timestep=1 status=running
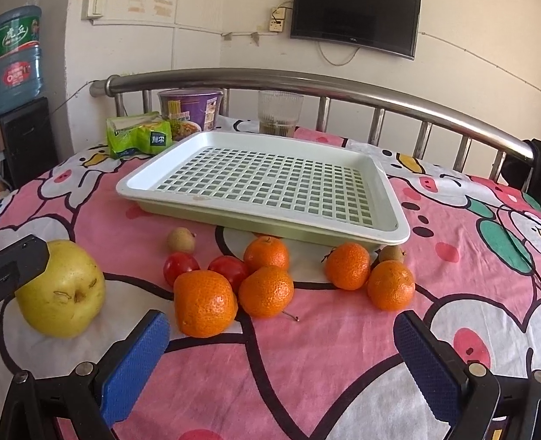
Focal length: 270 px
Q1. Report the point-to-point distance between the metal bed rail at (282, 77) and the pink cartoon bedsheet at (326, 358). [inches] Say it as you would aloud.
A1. twenty-five inches

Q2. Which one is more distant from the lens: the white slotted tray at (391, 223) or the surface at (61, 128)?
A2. the surface at (61, 128)

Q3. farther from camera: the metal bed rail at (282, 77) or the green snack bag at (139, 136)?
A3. the metal bed rail

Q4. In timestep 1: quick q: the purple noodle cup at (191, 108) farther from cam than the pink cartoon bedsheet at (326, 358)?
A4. yep

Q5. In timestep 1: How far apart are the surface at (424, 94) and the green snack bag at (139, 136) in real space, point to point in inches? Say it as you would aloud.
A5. sixty-four inches

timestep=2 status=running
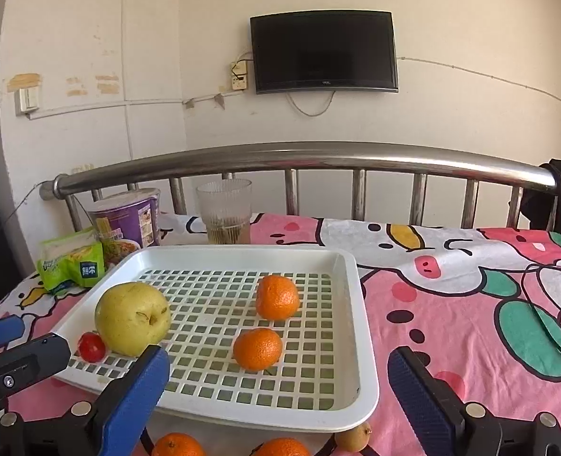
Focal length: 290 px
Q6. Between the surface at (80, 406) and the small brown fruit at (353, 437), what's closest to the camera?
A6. the surface at (80, 406)

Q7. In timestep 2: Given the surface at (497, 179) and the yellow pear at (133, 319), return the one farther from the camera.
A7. the surface at (497, 179)

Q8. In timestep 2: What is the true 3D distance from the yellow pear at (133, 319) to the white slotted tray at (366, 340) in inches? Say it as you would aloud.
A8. eight inches

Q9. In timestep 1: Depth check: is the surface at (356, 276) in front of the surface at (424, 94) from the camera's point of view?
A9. yep

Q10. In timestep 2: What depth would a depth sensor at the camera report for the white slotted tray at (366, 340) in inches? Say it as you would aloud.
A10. eight inches

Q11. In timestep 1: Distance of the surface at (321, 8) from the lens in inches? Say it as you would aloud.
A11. forty-seven inches

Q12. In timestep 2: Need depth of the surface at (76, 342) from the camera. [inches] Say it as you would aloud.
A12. ten inches

